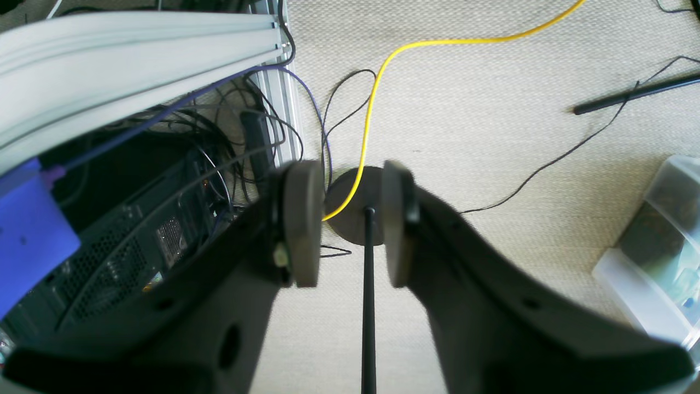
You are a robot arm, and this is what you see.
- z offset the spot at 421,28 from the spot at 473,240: 468 millimetres
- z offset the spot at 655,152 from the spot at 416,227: 552 millimetres
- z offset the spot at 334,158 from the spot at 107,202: 283 millimetres
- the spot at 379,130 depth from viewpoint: 649 millimetres
